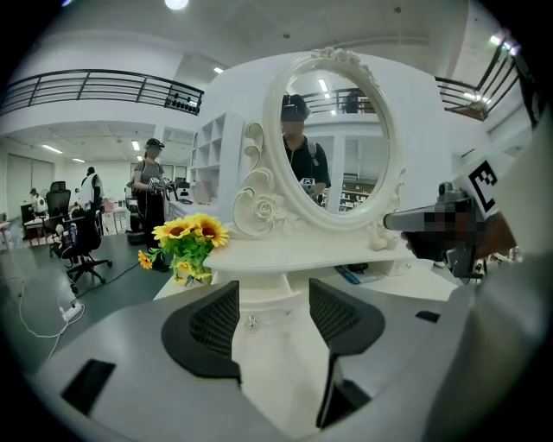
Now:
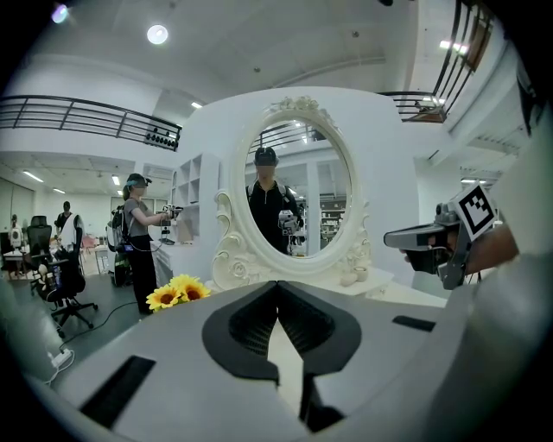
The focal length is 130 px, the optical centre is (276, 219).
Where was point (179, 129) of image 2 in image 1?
[201, 93]
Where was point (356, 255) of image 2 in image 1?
hidden
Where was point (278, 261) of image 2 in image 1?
[308, 207]
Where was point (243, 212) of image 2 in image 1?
[276, 148]
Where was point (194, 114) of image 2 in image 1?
[217, 78]
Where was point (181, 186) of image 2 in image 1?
[202, 146]
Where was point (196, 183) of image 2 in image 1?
[218, 143]
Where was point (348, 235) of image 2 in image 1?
[382, 197]
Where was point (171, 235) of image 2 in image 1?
[189, 196]
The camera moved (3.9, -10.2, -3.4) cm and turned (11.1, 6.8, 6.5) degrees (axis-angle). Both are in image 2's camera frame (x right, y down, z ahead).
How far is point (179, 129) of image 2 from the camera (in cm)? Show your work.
In image 1: (201, 93)
Lens distortion: too large to triangulate
Estimated depth ≈ 271.5 cm
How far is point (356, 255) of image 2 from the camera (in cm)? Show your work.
In image 1: hidden, so can't triangulate
Estimated depth ≈ 50.4 cm
